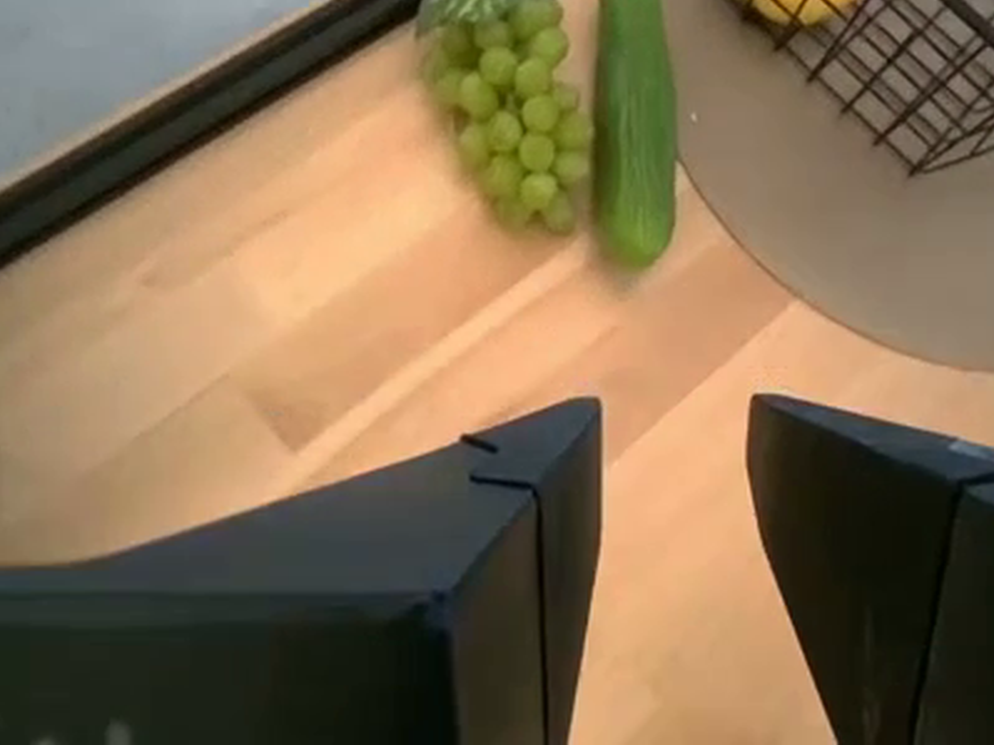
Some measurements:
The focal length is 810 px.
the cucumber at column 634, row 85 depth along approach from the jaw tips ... 318 mm
